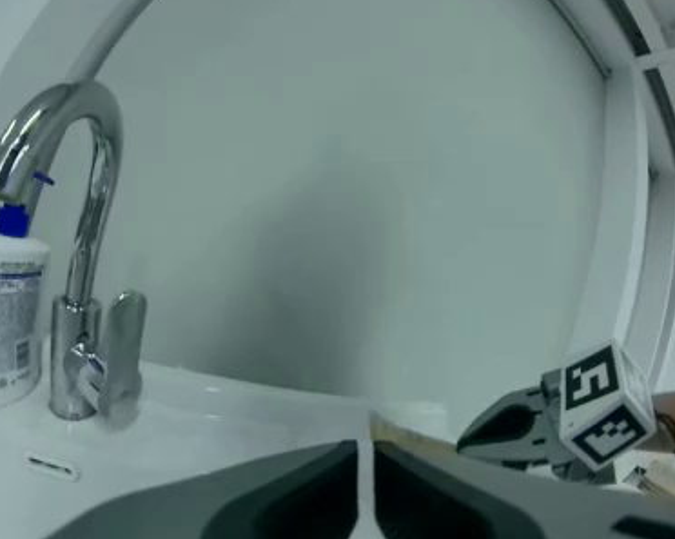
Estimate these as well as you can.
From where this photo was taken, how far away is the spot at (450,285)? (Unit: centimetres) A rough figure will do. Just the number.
58
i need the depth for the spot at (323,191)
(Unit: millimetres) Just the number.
476
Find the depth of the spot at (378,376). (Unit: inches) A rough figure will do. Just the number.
21
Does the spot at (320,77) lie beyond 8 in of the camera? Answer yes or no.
Yes
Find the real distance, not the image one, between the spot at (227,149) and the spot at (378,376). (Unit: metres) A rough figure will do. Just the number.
0.50
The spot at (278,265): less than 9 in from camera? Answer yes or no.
No
